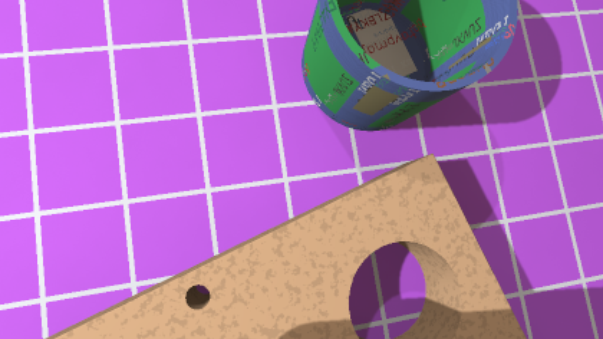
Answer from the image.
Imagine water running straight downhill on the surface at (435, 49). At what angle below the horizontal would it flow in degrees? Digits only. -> 89
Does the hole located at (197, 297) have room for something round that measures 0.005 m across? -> Yes.
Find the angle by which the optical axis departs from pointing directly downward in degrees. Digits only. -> 12
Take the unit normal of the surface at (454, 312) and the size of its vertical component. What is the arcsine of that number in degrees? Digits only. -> 1
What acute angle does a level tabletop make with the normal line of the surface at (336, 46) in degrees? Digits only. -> 1
